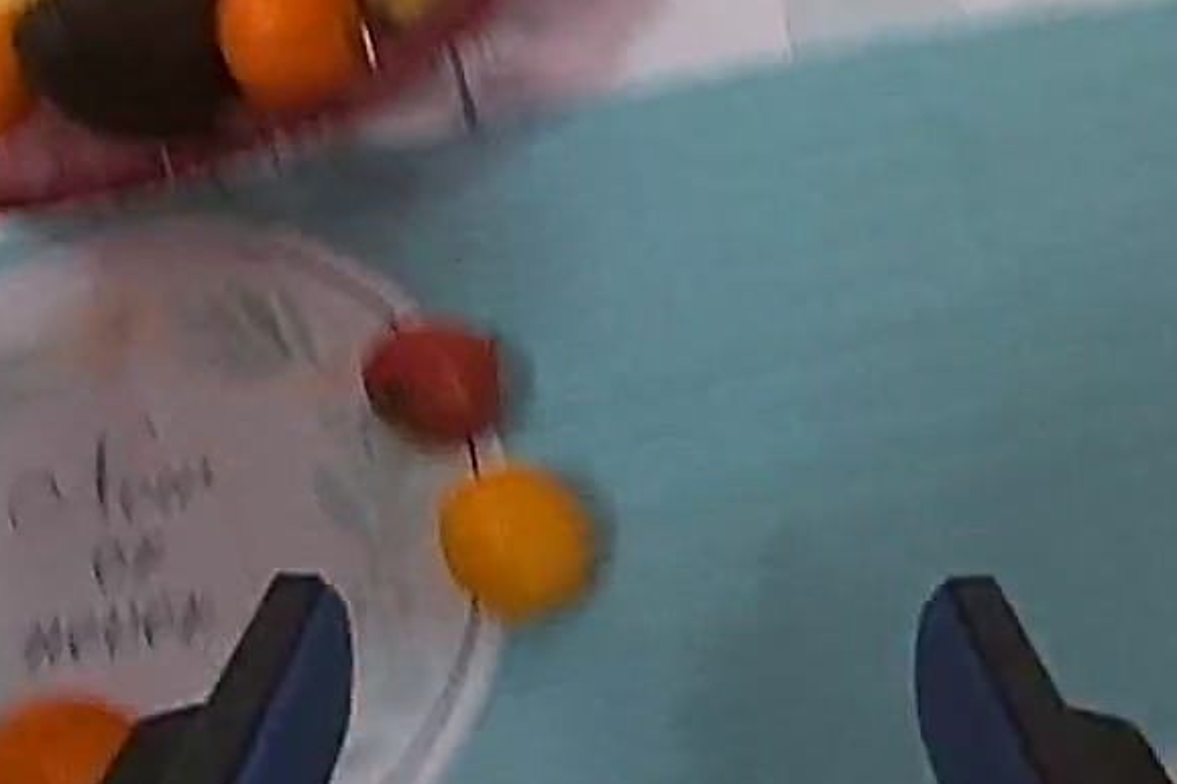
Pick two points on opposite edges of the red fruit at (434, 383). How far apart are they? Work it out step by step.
Physical span: about 3.3 cm
Endpoints: (365, 383), (501, 383)
Apparent span = 501 - 365 = 136 px
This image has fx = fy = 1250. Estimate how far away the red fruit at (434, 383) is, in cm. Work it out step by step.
Distance from the camera = focal length * physical span / apparent span = 1250 * 3.3 / 136 = 30.3 cm
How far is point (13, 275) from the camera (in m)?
0.34
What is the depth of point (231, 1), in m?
0.32
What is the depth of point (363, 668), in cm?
26.9
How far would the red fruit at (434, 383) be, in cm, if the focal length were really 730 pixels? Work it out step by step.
Distance from the camera = focal length * physical span / apparent span = 730 * 3.3 / 136 = 17.7 cm
